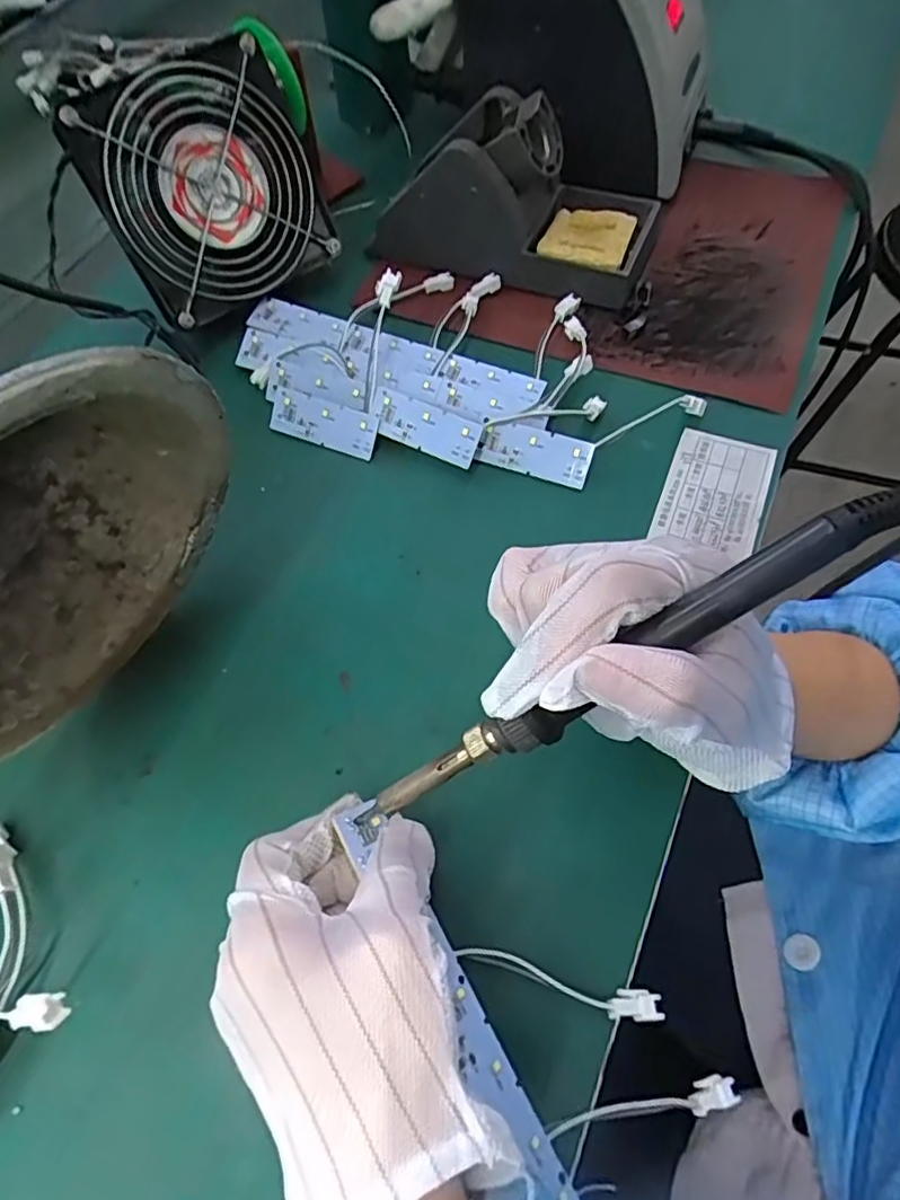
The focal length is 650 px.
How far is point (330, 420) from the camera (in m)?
0.370
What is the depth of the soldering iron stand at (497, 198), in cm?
41.5
